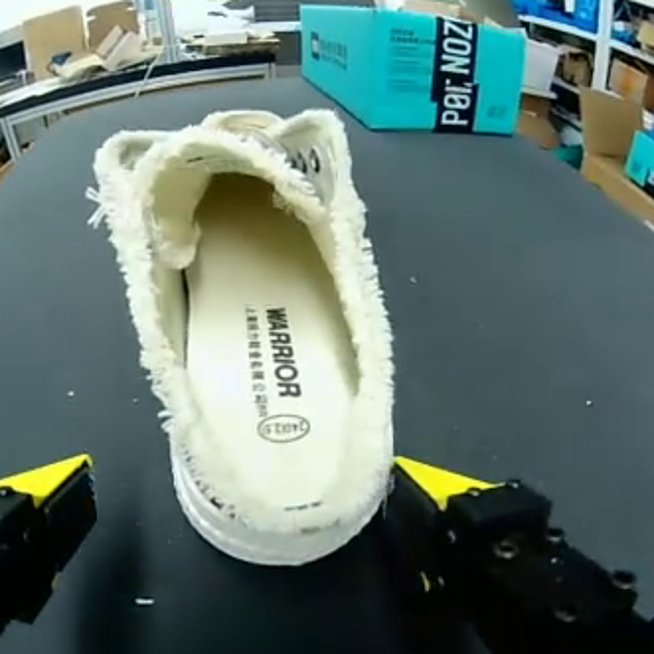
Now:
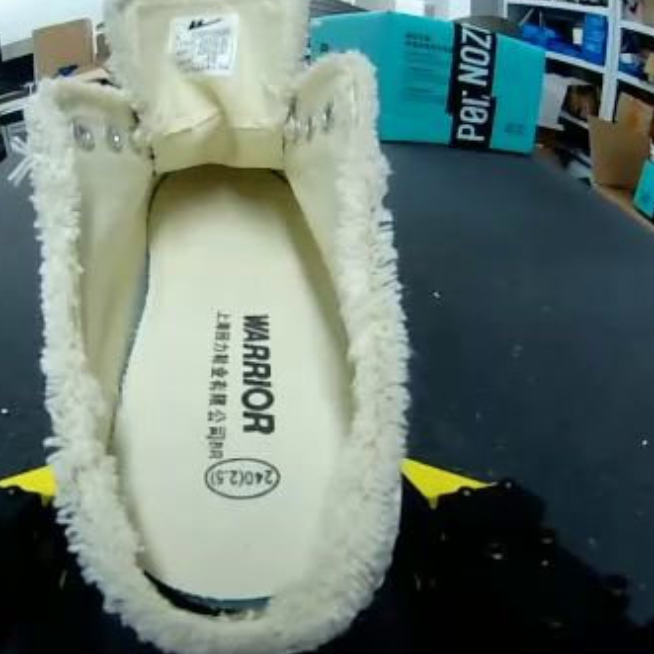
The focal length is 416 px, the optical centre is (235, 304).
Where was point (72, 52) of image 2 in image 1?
[63, 39]
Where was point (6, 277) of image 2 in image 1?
[50, 278]
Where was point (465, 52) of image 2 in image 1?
[447, 43]
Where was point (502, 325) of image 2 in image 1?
[470, 303]
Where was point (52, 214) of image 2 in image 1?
[130, 251]
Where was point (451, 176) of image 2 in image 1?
[437, 160]
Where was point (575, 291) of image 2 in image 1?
[540, 271]
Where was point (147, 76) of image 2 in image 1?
moved
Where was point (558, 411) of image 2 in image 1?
[512, 374]
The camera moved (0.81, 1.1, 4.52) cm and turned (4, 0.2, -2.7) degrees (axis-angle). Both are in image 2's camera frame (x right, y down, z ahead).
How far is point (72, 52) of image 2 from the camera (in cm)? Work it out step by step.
Same point in image 1: (63, 39)
Lens distortion: too large to triangulate
Depth ~ 143.1 cm
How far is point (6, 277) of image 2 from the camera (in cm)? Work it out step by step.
Same point in image 1: (50, 278)
Lens distortion: too large to triangulate
Depth ~ 21.8 cm
